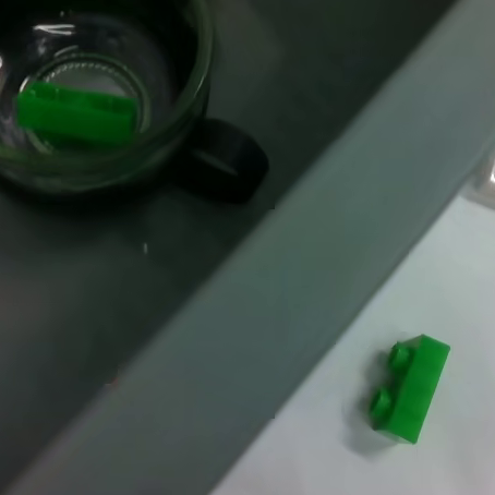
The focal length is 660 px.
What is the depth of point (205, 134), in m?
0.18
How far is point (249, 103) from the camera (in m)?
0.22
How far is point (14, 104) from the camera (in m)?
0.20
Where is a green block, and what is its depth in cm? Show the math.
Pixel: (76, 112)
Edge pixels: (17, 106), (135, 128)
Size in pixels = √((135 - 17)² + (128 - 106)²) = 120 px
Real size ≈ 3.3 cm
Depth = focal length × real size / size in pixels = 660 × 3.3 / 120 = 18.1 cm
